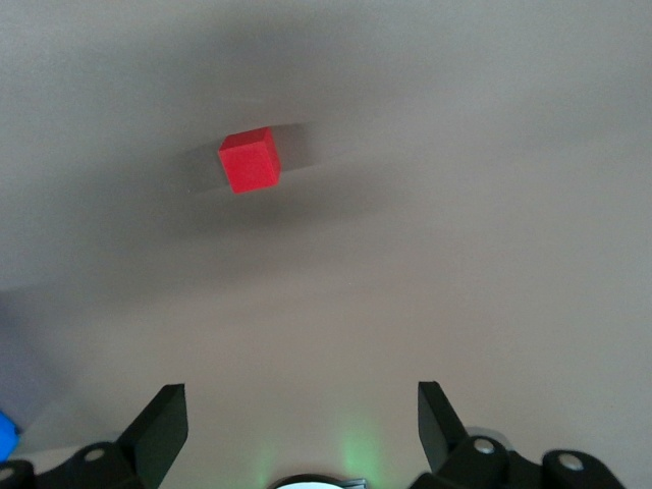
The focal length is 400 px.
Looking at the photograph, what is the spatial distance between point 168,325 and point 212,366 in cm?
7.4

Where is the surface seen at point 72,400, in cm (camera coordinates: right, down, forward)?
(-31.5, 19.1, 48.2)

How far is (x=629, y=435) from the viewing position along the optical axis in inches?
21.61

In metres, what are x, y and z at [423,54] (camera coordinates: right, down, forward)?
(0.067, -0.135, 0.277)

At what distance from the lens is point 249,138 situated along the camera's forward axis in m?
0.289

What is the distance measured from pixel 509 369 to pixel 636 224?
20.9cm

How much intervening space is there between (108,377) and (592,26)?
567mm

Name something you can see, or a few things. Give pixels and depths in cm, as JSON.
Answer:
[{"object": "red cube", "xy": [250, 159], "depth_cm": 28.2}]

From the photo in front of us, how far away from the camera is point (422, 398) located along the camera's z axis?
0.139 metres

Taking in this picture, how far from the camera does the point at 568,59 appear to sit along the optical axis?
280 millimetres

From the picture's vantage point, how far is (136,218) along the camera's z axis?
0.344 meters

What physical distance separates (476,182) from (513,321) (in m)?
0.178

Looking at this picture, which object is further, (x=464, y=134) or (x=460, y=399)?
(x=460, y=399)

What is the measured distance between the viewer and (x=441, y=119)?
0.992 feet

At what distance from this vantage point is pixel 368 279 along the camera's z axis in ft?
1.269

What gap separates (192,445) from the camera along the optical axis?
54.1 cm

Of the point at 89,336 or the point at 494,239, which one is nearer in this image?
the point at 494,239

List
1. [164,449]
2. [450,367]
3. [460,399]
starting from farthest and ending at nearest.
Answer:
[460,399]
[450,367]
[164,449]
